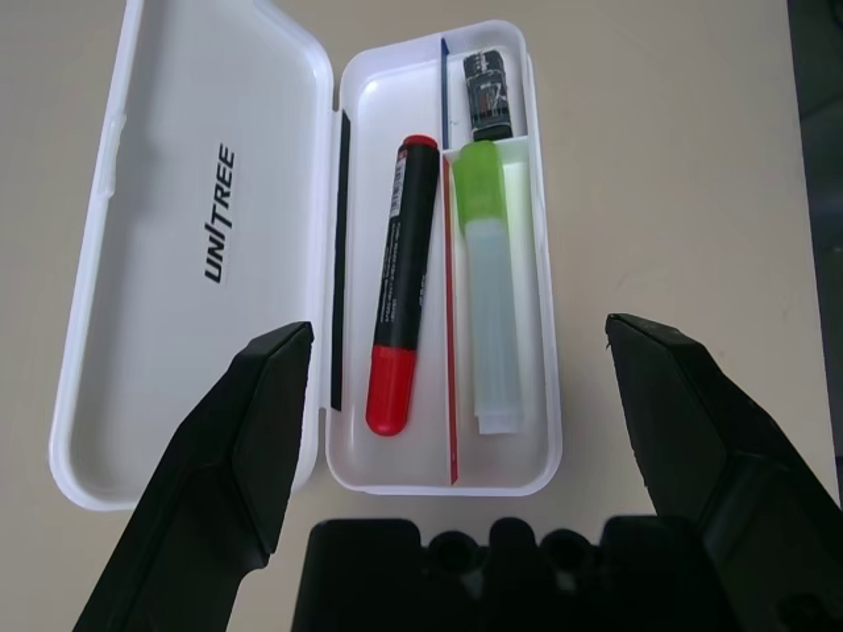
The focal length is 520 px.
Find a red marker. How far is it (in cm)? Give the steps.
Location: (399, 283)
Edges: (384, 436), (420, 136)
Span in the image = √((420 - 384)² + (436 - 136)²) = 302 px
Real span ≈ 12.6 cm
Distance from the camera = focal length · real span / span in the image = 520 · 12.6 / 302 = 21.7 cm
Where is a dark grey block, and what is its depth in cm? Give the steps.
Location: (488, 91)
Edges: (468, 98), (506, 93)
Span in the image = √((506 - 468)² + (98 - 93)²) = 38 px
Real span ≈ 1.6 cm
Distance from the camera = focal length · real span / span in the image = 520 · 1.6 / 38 = 21.9 cm
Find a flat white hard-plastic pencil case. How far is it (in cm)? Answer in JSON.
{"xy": [199, 265], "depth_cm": 17.9}
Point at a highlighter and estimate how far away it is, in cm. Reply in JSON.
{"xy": [490, 290], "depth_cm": 20.2}
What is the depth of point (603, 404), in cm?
18.9
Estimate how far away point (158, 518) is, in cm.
7.1
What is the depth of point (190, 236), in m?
0.178
